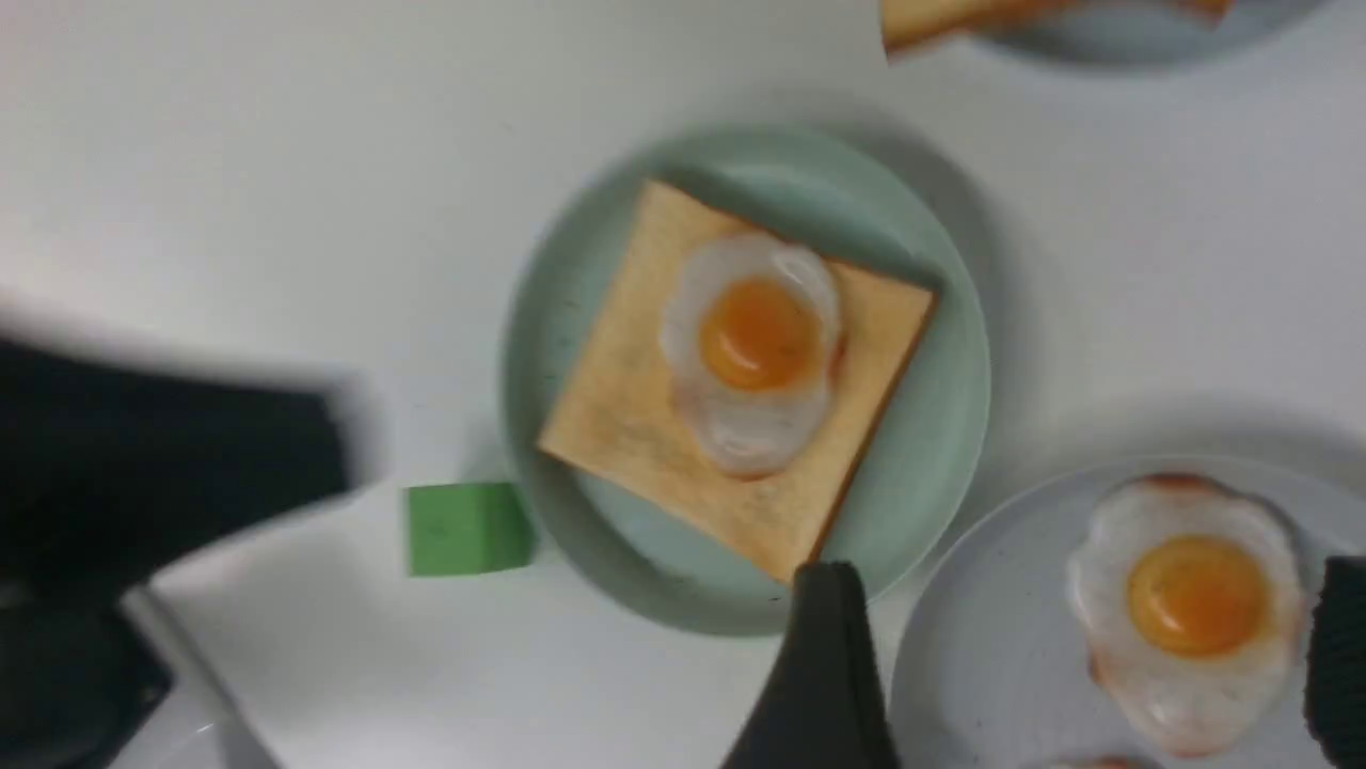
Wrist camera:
In the picture, would the green block near (472, 537) be moved right or left to get to the grey plate near (1122, 33)?
(A) right
(B) left
=> A
vertically in the picture, does the green block near (472, 537) go down or up to reach the grey plate near (1122, 33)?
(A) down
(B) up
=> B
Does the green block near (472, 537) have a width larger than 1.9 cm?
(A) No
(B) Yes
=> B
